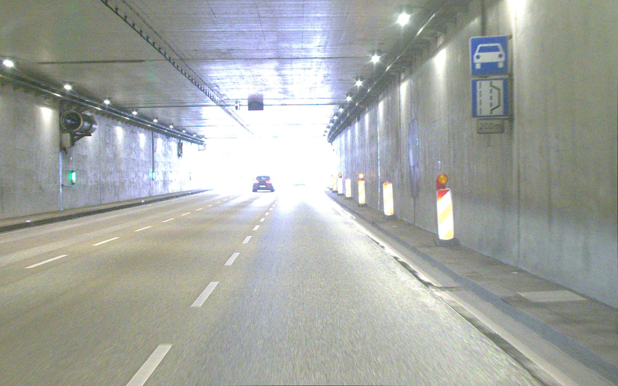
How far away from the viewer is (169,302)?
13.6m

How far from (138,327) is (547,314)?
419 centimetres

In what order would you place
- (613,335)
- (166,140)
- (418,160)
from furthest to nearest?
(166,140) > (418,160) > (613,335)

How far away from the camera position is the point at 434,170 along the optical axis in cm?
2801

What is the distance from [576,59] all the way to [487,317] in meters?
3.31

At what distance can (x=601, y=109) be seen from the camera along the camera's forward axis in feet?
39.7

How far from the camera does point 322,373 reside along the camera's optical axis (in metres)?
8.86

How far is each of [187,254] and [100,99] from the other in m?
29.5

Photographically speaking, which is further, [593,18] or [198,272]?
[198,272]

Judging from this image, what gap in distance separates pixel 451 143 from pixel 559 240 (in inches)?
412

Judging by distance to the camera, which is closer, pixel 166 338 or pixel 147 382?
pixel 147 382

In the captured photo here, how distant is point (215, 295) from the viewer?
1458cm

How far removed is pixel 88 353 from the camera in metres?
9.76

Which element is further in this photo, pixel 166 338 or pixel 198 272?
pixel 198 272

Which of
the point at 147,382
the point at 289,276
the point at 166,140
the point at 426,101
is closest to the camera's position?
the point at 147,382

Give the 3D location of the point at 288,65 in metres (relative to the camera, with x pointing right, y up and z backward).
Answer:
(-0.61, 4.04, -36.30)

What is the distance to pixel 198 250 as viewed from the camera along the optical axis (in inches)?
901

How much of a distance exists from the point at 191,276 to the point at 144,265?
2.13m

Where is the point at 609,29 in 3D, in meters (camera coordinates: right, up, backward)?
(3.23, 1.69, -11.76)

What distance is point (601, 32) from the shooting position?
11982mm

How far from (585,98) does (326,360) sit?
201 inches

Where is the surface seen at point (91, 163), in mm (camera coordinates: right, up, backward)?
(-9309, 1110, -47692)

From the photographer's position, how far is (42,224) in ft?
109
